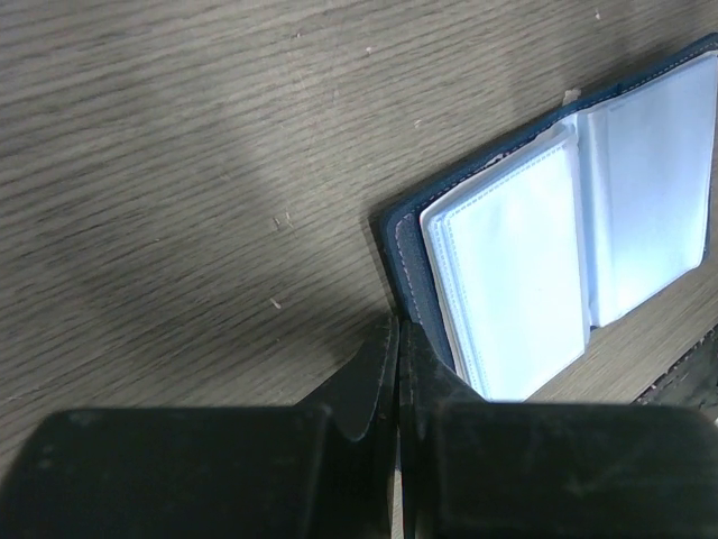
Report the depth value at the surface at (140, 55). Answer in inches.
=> 3.8 in.
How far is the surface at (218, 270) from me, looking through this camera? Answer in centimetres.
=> 11.8 cm.
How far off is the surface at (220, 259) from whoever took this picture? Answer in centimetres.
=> 11.8 cm.
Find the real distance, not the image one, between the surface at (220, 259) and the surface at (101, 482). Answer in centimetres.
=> 8.8 cm.
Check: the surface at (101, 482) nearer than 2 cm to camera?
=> No.
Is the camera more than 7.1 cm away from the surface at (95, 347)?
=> Yes.
